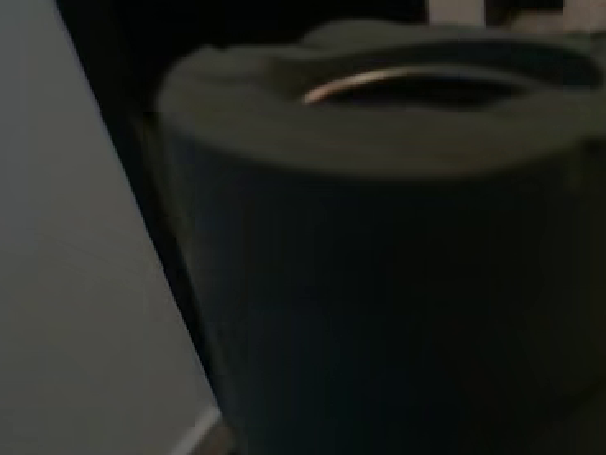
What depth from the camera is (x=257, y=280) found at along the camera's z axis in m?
0.065

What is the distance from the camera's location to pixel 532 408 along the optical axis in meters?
0.067

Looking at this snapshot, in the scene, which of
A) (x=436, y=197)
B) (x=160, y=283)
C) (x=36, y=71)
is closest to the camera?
(x=436, y=197)

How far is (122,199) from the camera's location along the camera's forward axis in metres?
0.803

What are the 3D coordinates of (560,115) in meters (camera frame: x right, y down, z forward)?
(0.024, -0.010, 0.060)

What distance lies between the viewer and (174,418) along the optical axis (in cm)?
97.7

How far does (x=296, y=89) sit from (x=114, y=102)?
0.713 m

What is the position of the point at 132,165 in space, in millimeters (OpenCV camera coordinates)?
(-199, -74, 795)

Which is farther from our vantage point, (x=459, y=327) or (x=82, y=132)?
(x=82, y=132)

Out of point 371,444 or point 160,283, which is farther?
point 160,283

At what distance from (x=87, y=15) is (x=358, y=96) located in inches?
27.03

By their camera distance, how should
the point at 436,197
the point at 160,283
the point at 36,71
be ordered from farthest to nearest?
the point at 160,283
the point at 36,71
the point at 436,197

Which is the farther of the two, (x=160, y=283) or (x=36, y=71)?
(x=160, y=283)

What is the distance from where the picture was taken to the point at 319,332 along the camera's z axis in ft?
0.209

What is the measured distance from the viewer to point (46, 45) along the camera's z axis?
2.200ft

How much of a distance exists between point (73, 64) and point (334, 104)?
67.9 centimetres

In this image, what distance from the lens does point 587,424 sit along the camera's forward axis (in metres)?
0.072

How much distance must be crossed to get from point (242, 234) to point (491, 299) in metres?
0.024

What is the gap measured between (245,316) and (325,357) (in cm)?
1.1

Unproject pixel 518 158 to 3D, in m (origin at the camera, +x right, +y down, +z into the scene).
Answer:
(0.018, -0.006, 0.054)

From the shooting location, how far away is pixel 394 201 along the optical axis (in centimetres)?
5.5

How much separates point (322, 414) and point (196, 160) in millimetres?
29

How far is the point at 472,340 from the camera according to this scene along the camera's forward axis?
6.2cm
